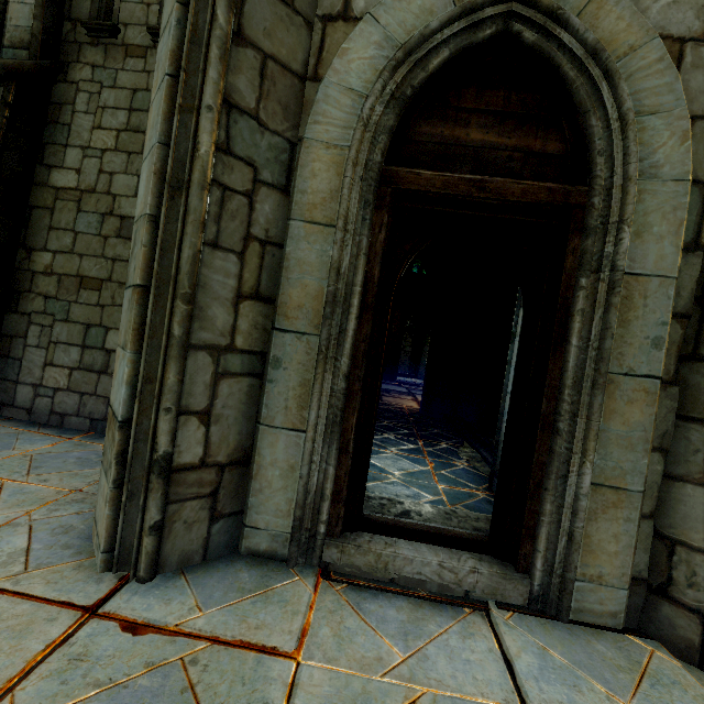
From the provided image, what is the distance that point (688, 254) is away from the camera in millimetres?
2264

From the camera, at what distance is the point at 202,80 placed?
6.74ft

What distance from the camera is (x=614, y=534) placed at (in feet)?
7.41

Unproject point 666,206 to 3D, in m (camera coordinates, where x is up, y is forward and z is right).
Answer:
(0.93, 2.24, 2.00)

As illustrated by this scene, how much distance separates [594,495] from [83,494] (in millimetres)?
3874

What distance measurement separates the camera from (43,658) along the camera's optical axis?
5.16 feet

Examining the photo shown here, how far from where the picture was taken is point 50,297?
469 cm

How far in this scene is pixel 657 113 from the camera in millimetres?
2238

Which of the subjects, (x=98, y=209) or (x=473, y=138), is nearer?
(x=473, y=138)

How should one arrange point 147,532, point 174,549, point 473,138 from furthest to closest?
point 473,138 → point 174,549 → point 147,532

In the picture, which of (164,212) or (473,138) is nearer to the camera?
(164,212)

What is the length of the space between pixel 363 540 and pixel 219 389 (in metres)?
1.44

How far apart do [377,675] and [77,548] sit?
200 centimetres

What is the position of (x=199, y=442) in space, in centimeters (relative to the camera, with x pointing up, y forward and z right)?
(-58, 223, -97)

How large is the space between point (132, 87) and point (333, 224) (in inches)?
183

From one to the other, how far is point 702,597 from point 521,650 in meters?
1.15

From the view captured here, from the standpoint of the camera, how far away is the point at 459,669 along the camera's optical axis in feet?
6.05

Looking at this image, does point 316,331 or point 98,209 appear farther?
point 98,209

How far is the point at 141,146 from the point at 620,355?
5897 mm

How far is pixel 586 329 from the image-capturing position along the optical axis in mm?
2307

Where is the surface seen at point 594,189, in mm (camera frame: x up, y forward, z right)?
(1052, 2283, 1573)

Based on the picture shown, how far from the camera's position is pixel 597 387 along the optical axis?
2.22m

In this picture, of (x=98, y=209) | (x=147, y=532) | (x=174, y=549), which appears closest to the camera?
(x=147, y=532)
